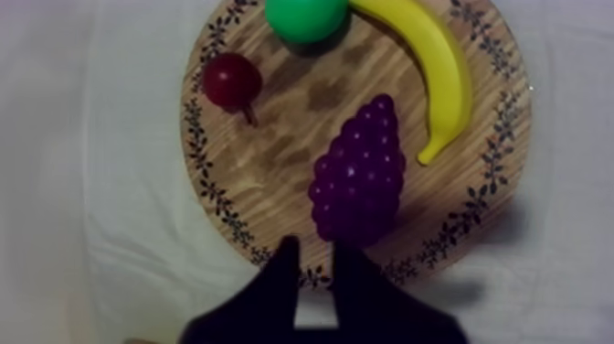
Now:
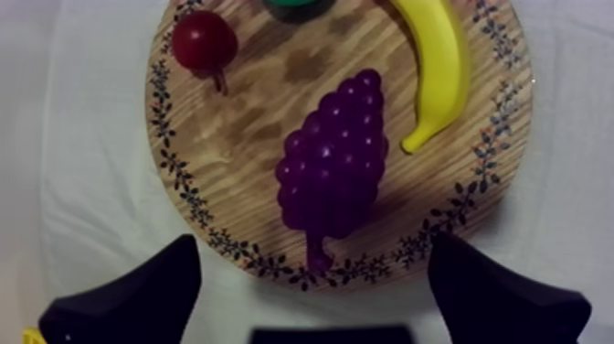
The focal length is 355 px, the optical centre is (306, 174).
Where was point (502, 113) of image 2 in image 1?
[505, 121]
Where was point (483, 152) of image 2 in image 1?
[490, 157]
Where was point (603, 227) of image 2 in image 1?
[609, 213]
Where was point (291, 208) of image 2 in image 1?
[324, 223]
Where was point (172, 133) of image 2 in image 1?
[209, 164]
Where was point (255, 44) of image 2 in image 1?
[278, 79]
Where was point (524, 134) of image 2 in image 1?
[525, 138]
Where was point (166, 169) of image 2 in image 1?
[207, 198]
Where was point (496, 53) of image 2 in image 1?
[494, 66]
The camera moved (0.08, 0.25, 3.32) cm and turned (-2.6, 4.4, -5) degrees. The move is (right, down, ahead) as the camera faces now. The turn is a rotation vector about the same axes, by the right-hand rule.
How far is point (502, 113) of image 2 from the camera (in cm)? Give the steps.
Same point in image 1: (505, 121)
Lens distortion: too large to triangulate
Depth ≈ 21.9 cm
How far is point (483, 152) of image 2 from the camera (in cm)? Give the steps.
Same point in image 1: (490, 157)
Lens distortion: too large to triangulate
Depth ≈ 22.7 cm
